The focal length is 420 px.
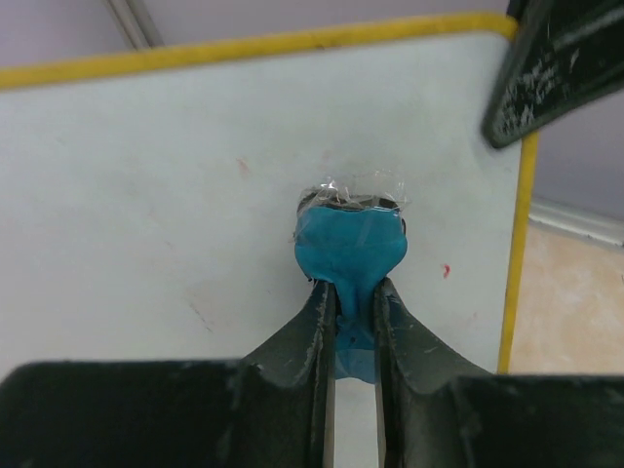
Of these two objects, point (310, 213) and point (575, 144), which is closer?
point (310, 213)

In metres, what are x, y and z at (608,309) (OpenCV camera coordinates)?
(0.249, 0.064, 0.327)

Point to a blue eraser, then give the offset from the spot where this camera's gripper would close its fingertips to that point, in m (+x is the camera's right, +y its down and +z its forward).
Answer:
(350, 244), offset (-0.004, -0.016, -0.021)

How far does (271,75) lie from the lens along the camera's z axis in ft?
0.510

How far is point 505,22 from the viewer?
0.131 meters

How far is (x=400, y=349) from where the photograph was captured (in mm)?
87

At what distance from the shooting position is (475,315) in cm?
18.5

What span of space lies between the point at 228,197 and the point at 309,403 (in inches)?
5.06

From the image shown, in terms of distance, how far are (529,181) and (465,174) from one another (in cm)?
2.6

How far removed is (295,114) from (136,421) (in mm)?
140

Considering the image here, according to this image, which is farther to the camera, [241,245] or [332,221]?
[241,245]

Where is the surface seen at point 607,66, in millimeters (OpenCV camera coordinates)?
(93, -53, 122)

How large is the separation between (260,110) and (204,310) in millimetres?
98

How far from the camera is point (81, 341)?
22.2cm

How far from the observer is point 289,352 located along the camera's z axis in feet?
0.284

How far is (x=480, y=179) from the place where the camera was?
161 millimetres

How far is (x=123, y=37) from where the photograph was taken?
1.832ft

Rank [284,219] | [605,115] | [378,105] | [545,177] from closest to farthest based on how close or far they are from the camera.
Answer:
1. [378,105]
2. [284,219]
3. [605,115]
4. [545,177]
